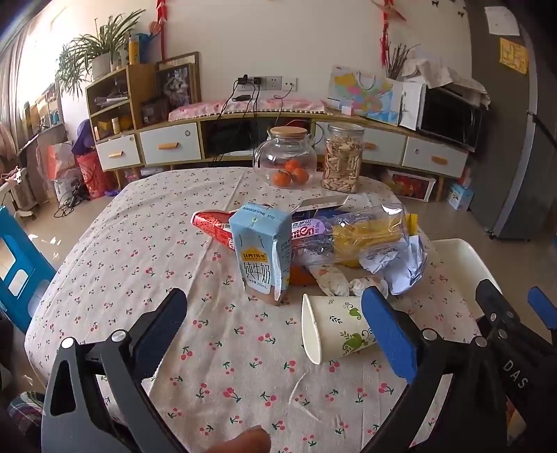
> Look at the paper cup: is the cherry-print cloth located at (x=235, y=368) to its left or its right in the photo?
left
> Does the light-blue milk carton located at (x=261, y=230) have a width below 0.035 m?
nope
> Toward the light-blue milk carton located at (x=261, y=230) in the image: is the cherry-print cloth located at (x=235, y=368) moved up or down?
up
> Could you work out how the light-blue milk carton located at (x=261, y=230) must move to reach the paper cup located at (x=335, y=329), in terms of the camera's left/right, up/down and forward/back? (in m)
0.059 m right; 0.078 m down; 0.030 m back
